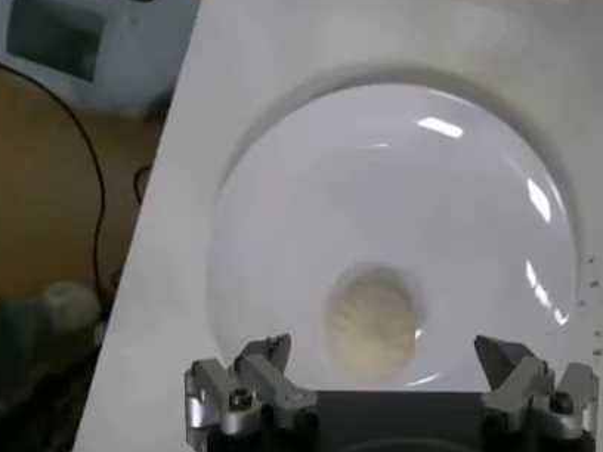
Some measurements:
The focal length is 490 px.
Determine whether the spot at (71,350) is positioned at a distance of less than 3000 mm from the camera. Yep.
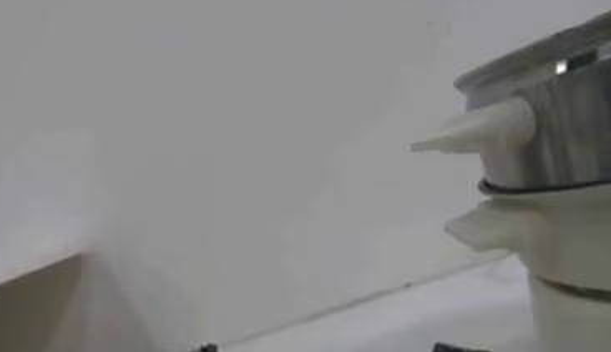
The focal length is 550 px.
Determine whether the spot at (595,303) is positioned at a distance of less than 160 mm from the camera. Nope.
